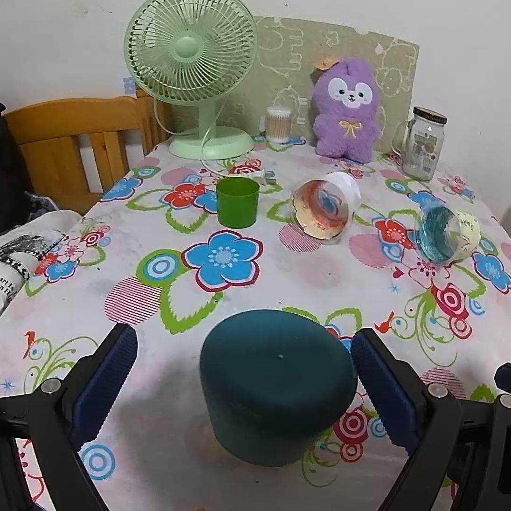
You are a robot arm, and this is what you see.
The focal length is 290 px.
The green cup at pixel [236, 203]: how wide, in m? about 0.048 meters
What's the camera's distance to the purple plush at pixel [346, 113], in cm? about 48.0 centimeters
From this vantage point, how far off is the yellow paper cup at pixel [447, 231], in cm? about 29.5 centimeters
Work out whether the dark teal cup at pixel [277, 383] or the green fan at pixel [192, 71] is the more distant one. the green fan
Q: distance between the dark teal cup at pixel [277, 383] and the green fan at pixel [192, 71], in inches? about 17.1 inches
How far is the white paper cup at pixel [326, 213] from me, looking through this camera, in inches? about 14.5 inches
